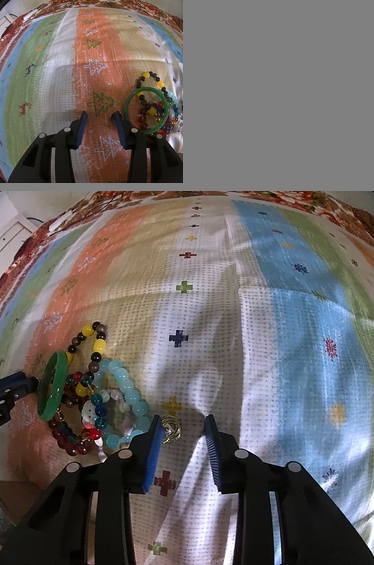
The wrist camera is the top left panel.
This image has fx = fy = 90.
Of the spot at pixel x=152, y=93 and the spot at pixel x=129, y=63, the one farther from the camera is the spot at pixel x=129, y=63.
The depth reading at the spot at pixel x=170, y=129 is nine centimetres.
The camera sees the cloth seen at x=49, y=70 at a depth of fifteen centimetres.
